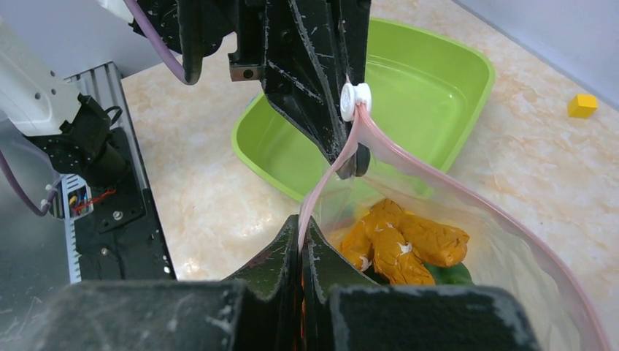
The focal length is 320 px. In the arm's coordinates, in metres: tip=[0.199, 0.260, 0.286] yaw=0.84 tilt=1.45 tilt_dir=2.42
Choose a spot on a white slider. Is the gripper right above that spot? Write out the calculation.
White slider: pixel (355, 95)
Going straight down, the gripper lands at: (321, 321)
Gap right in the image ≈ 0.027 m
Gap up in the image ≈ 0.037 m
Image right, in the arm's axes = (cos(yaw), sin(yaw)) = (cos(0.84), sin(0.84)) = (0.667, 0.745)
Image up, in the arm's axes = (-sin(yaw), cos(yaw)) = (-0.745, 0.667)
Move = gap right · image right + gap up · image up = 0.027 · (0.667, 0.745) + 0.037 · (-0.745, 0.667) = (-0.010, 0.045) m
New position = tip + move = (0.199, 0.260) + (-0.010, 0.045) = (0.189, 0.305) m
Length of the move = √((-0.010)² + 0.045²) = 0.046 m
Lined up (within 0.02 m)? 0.046 ≥ 0.02, so no
